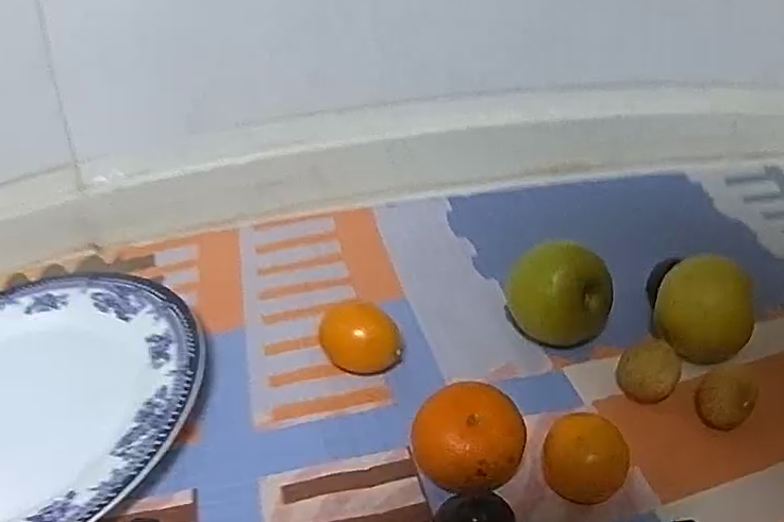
Input: In the photo, compared with the large orange seen at (469,436), is the green apple down or up?
Output: up
Input: Is the measured width of the small orange seen at (360,337) above 2 centimeters?
Output: Yes
Input: Which vertical direction in the frame gets the large orange seen at (469,436) over to the yellow-green pear?
Output: up
